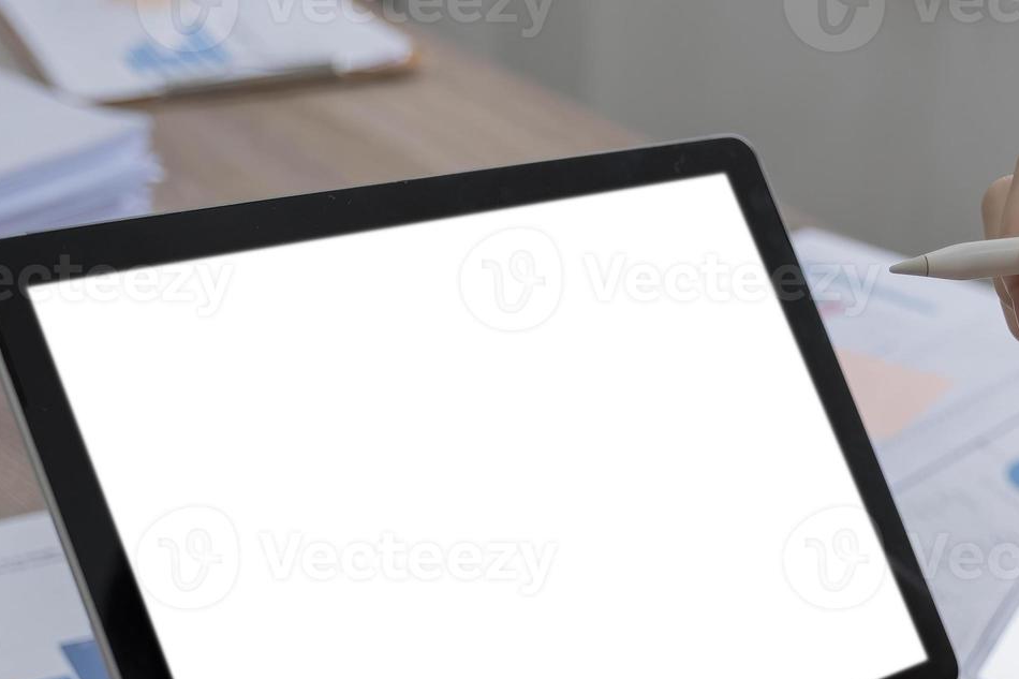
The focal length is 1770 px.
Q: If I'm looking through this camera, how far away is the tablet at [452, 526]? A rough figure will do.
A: Close to 17 inches.
